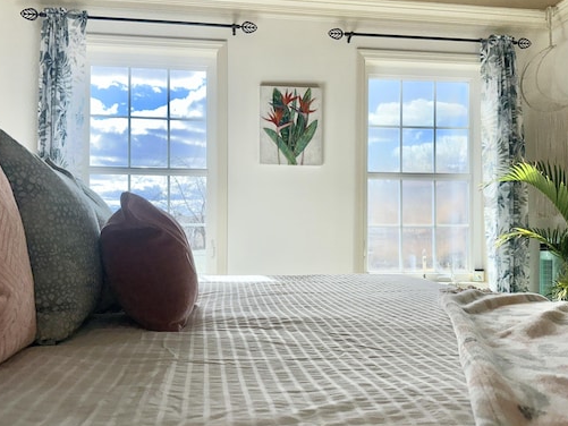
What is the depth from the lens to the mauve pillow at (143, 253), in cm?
111.9
